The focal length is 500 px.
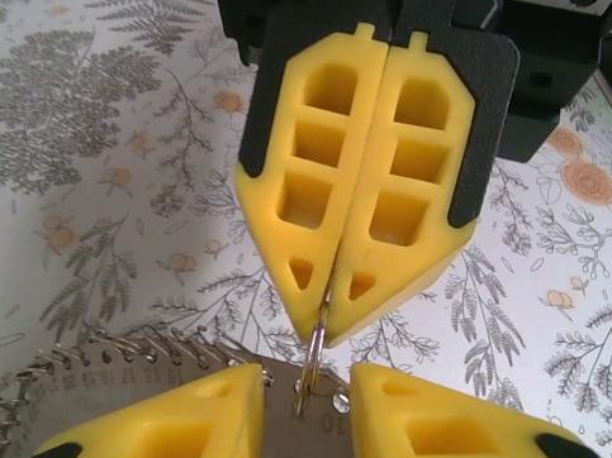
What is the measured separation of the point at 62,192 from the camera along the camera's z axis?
0.866 ft

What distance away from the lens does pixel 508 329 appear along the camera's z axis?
0.26 metres

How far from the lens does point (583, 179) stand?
13.14 inches

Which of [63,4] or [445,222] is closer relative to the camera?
[445,222]

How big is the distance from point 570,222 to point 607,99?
0.527ft

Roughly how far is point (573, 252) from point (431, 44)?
241 millimetres

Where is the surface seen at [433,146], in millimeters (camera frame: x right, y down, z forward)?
(25, -17, 98)

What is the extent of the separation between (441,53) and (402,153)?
22 millimetres

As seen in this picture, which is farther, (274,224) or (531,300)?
(531,300)

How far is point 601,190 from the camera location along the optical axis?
12.96 inches

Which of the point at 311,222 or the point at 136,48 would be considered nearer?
the point at 311,222

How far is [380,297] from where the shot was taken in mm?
99

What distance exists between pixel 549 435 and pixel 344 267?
46mm

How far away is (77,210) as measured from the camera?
0.26 m

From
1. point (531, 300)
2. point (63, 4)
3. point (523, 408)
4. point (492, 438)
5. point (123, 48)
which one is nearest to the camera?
point (492, 438)

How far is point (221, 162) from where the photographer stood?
0.29m

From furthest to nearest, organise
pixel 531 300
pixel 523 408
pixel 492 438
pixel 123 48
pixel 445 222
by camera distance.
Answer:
pixel 123 48 → pixel 531 300 → pixel 523 408 → pixel 445 222 → pixel 492 438

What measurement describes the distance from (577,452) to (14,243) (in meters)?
0.25

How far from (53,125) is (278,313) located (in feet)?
0.59

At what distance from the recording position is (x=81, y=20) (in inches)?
14.14

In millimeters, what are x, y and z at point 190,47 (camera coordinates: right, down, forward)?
(-86, -135, 358)

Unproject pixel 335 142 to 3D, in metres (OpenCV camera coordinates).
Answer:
(0.006, -0.018, 0.103)

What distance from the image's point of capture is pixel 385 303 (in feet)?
0.33
